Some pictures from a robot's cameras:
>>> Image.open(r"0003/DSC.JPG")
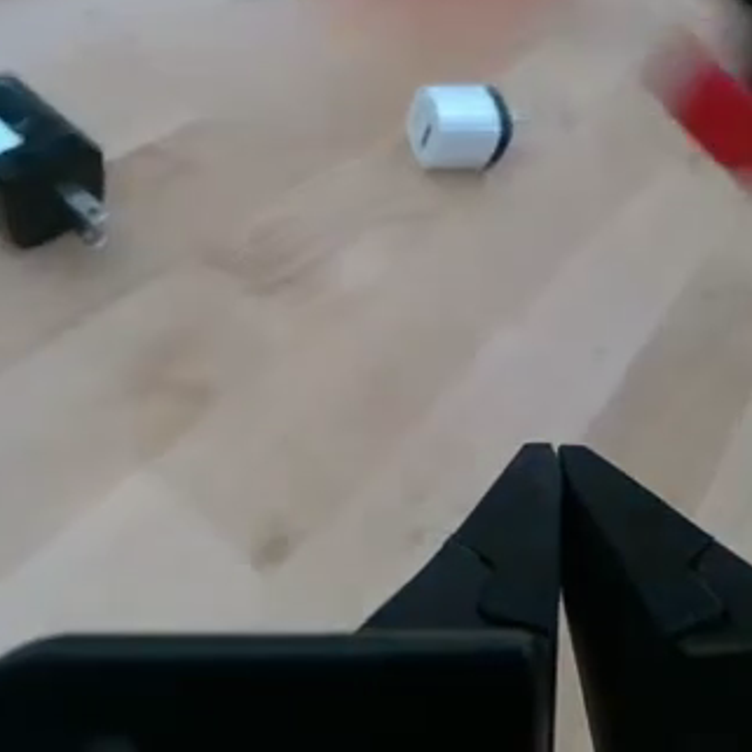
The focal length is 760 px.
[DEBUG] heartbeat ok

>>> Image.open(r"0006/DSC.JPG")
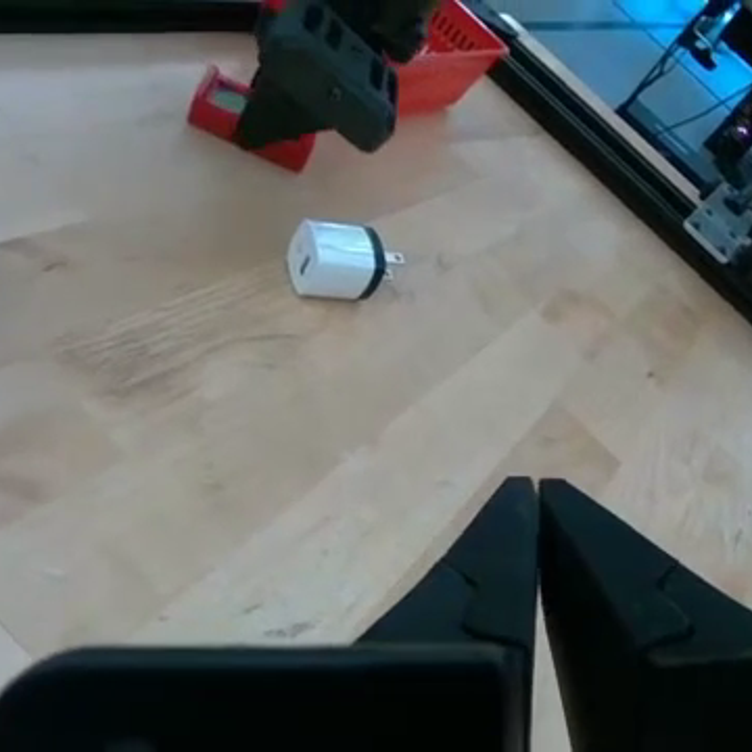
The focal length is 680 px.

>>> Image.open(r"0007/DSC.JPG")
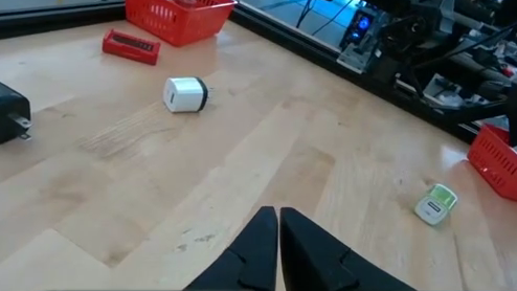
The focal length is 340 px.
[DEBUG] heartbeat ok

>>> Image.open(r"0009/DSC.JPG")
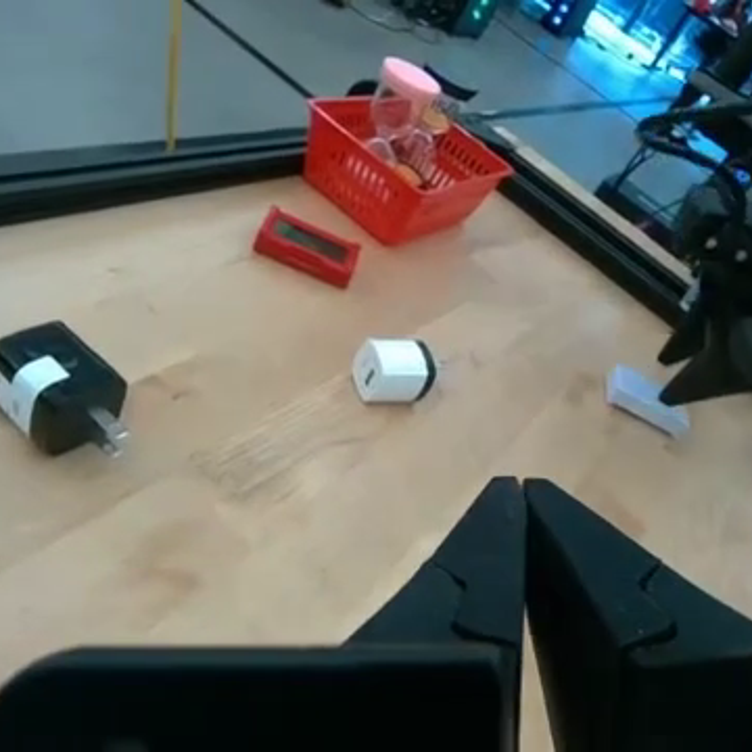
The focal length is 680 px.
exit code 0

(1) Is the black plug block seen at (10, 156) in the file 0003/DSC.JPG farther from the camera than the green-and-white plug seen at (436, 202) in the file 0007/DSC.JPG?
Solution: No.
